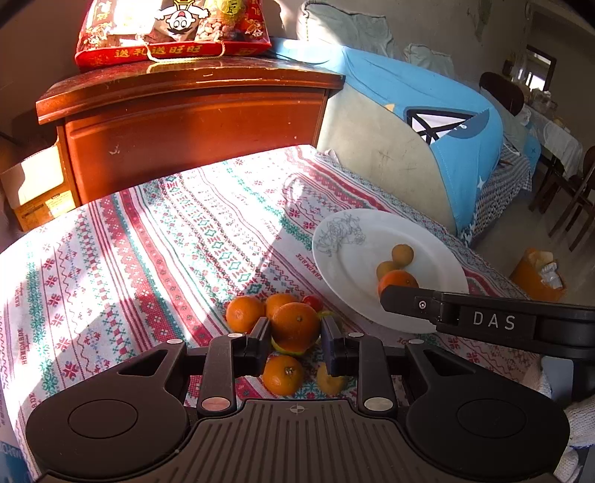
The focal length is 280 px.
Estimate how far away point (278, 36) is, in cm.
63.8
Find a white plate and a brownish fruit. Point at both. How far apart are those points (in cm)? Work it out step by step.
White plate: at (352, 242), depth ≈ 33.5 cm
Brownish fruit: at (401, 253), depth ≈ 30.6 cm
Offset across the image ≈ 5.6 cm
Depth offset = 33.5 - 30.6 = 2.9 cm
Distance = √(offset across the image² + depth offset²) = √(5.6² + 2.9²) = 6.3 cm
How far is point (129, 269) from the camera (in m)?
0.24
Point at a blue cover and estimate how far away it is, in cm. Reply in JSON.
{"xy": [468, 155], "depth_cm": 32.7}
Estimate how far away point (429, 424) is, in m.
0.05
